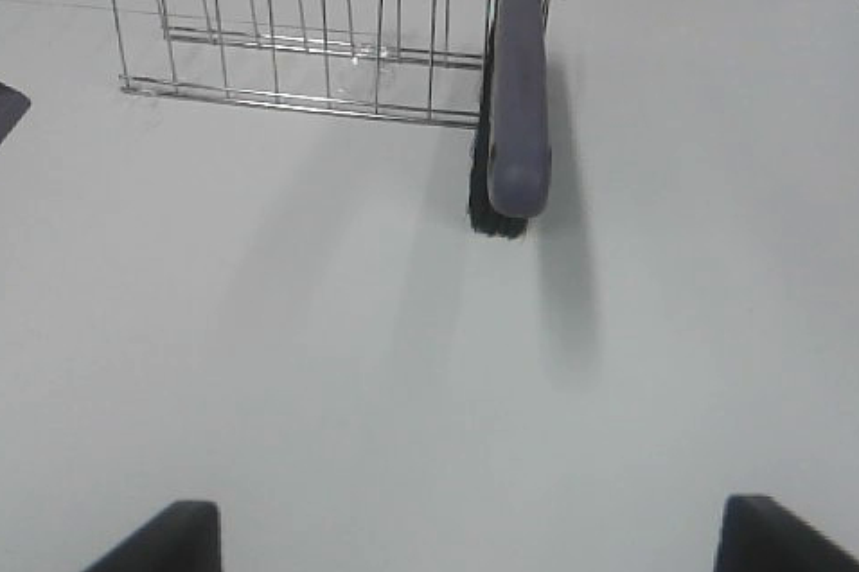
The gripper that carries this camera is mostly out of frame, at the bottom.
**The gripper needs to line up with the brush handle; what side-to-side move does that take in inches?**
Roughly 1.2 in to the right.

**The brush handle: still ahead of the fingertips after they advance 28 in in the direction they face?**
no

